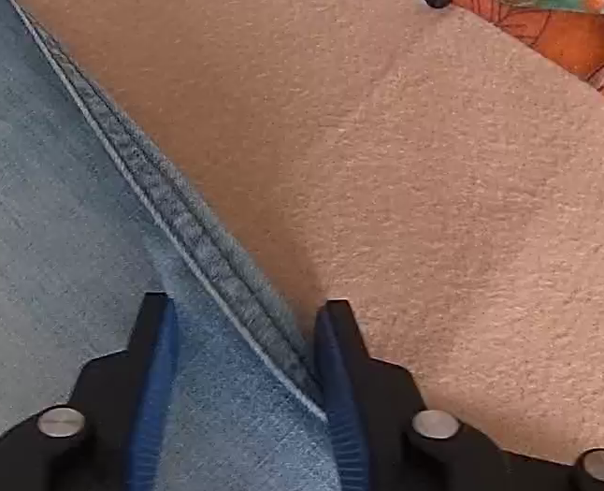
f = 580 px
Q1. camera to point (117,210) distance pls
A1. Approximately 5.7 inches.

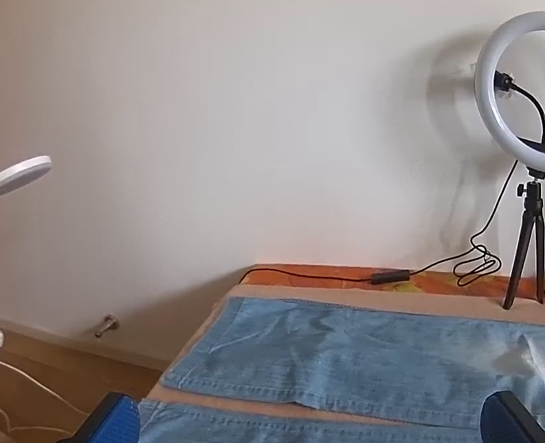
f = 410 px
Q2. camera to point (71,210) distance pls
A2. Approximately 38.7 inches.

